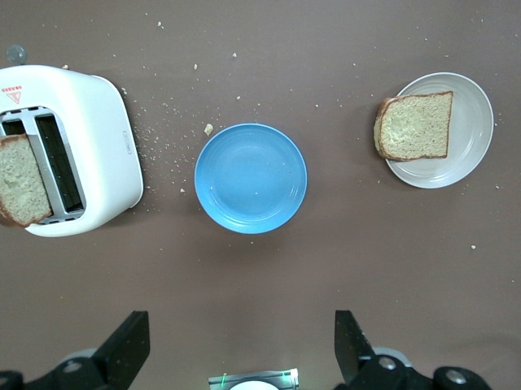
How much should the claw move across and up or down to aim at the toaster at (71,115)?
Just 9.1 inches left and 5.7 inches up.
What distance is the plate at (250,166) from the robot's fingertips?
I'd put it at 16.6 inches.
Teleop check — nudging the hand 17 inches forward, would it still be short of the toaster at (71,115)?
No
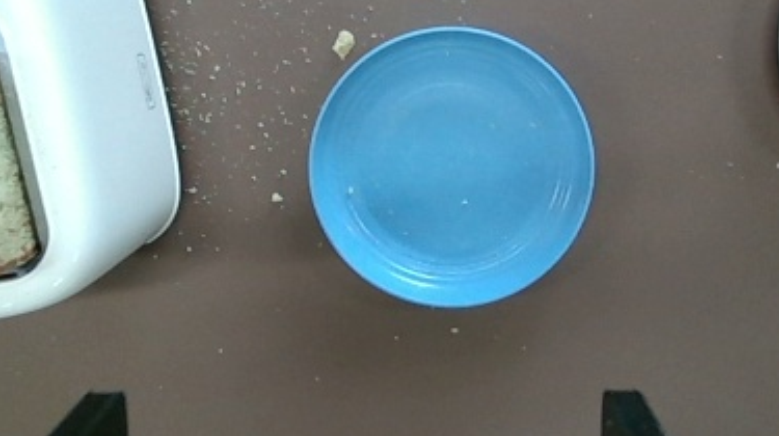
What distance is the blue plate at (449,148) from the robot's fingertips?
I'd put it at 16.4 inches.
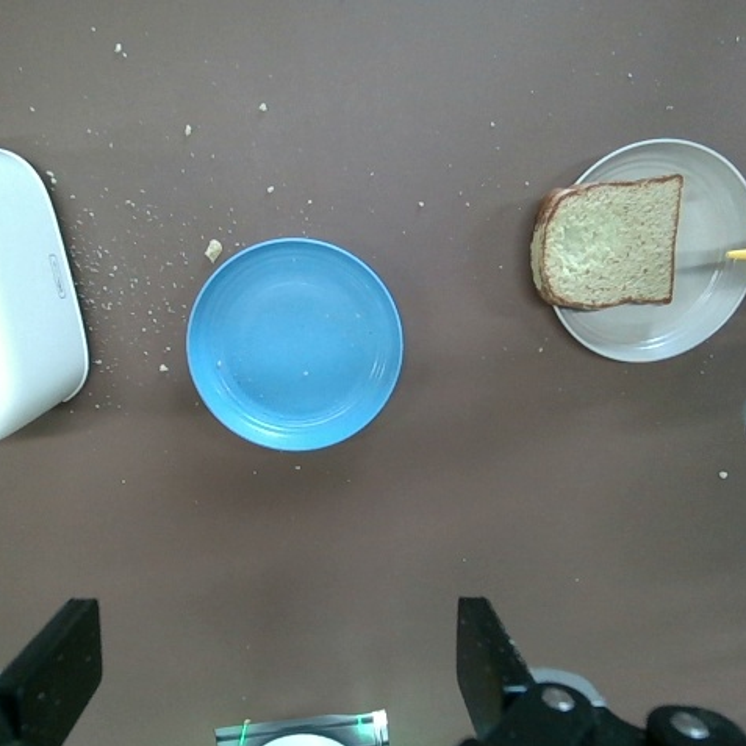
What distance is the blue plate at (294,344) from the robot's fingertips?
I'd put it at 16.7 inches.
